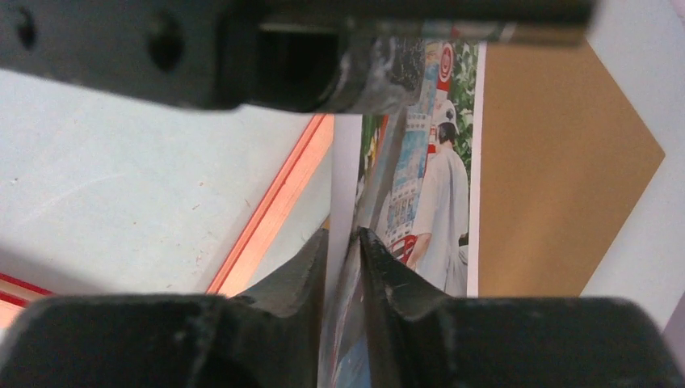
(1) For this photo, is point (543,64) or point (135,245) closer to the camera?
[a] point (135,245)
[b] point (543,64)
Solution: [a] point (135,245)
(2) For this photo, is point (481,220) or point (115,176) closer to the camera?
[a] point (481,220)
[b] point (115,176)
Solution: [b] point (115,176)
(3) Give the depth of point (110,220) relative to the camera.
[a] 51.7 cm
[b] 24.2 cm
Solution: [b] 24.2 cm
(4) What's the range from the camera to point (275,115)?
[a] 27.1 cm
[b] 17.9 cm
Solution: [a] 27.1 cm
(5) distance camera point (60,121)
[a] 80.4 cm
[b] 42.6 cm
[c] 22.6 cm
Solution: [c] 22.6 cm
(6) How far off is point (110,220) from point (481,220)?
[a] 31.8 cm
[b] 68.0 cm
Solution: [a] 31.8 cm
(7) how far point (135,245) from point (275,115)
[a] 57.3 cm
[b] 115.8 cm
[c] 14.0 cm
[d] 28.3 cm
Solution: [c] 14.0 cm
